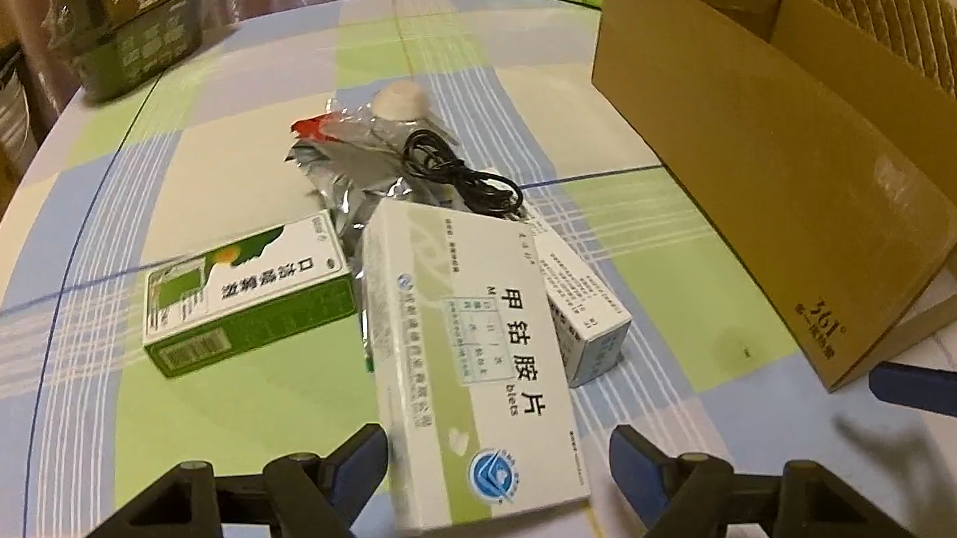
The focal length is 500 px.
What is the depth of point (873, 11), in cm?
52.7
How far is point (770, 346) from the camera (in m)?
0.267
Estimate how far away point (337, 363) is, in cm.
23.6
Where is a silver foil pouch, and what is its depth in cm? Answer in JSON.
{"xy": [351, 178], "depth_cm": 23.7}
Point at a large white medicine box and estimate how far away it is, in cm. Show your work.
Position in the image: (475, 355)
Endpoints: (438, 209), (495, 519)
Span in the image = sqrt((495 - 438)**2 + (519 - 209)**2) = 315 px
Actual span ~ 11.8 cm
Depth = focal length * actual span / span in the image = 500 * 11.8 / 315 = 18.7 cm
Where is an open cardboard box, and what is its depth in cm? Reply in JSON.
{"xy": [798, 155], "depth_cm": 22.1}
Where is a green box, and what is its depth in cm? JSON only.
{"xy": [244, 298], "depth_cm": 21.7}
